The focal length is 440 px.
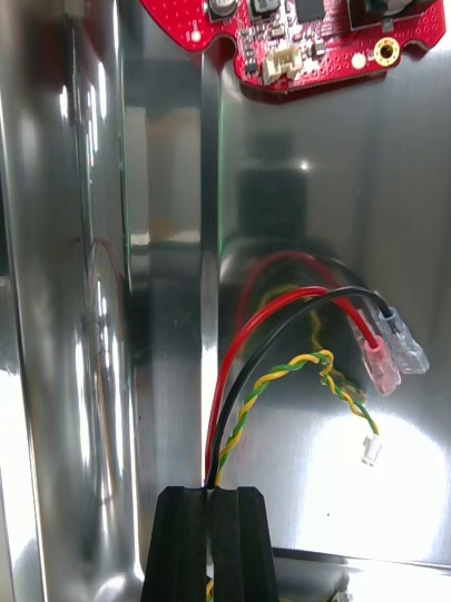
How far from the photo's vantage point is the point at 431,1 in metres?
0.095

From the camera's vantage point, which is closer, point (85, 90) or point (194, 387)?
point (85, 90)

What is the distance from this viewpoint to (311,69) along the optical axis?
0.341 ft

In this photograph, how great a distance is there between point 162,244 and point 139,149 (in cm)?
2.7

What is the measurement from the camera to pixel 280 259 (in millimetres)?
126

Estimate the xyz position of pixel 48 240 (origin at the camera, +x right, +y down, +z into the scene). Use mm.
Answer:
(-47, -16, 114)

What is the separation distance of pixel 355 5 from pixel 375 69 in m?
0.015

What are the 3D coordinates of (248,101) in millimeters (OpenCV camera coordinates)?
(6, -54, 116)

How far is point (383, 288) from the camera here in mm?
125

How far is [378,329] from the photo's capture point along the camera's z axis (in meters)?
0.125

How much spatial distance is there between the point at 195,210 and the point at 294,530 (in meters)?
0.109

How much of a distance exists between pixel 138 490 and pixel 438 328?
0.109m

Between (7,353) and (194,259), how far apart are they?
5.6 centimetres

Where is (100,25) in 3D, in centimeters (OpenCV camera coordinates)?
(-3.3, -7.4, 11.3)

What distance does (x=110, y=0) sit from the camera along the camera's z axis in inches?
4.42

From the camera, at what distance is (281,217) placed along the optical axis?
0.404 ft

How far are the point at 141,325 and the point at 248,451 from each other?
2.09 inches

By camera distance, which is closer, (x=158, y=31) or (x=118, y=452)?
(x=158, y=31)

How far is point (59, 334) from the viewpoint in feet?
0.401

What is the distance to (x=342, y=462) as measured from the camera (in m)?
0.140
